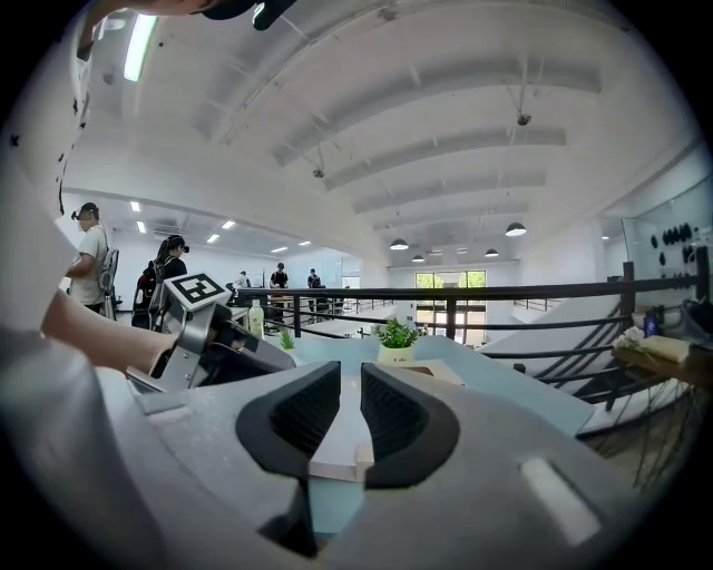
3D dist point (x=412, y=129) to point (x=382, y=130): 54 cm
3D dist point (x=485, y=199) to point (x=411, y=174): 234 cm
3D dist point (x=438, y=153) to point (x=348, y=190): 250 cm
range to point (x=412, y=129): 231 cm
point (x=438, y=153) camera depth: 263 cm
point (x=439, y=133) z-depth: 228 cm
